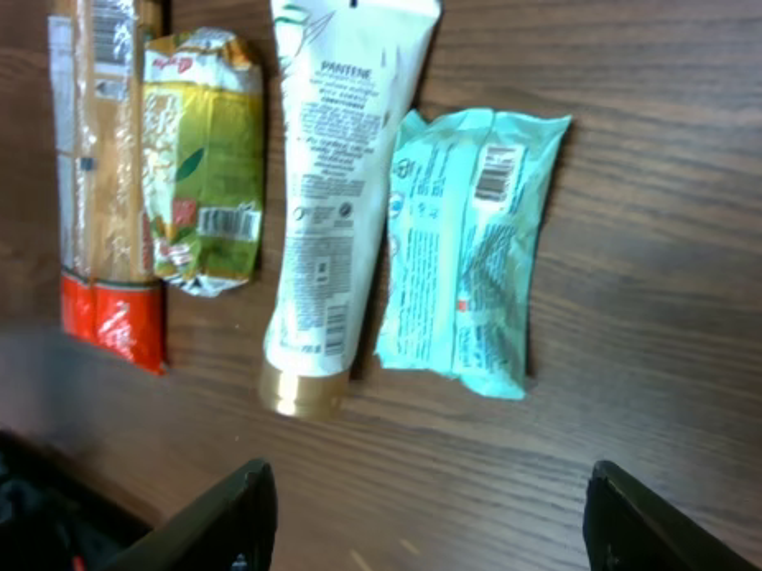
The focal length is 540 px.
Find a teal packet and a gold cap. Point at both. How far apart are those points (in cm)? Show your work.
Teal packet: pixel (474, 157), depth: about 22.5 cm
Gold cap: pixel (306, 397), depth: about 27.3 cm
Difference in the image plane: about 13.8 cm
Depth difference = 27.3 - 22.5 = 4.8 cm
Distance = sqrt(difference in the image plane^2 + depth difference^2) = sqrt(13.8^2 + 4.8^2) = 14.6 cm
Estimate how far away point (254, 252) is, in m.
0.324
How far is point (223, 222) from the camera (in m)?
0.307
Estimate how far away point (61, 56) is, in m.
0.329
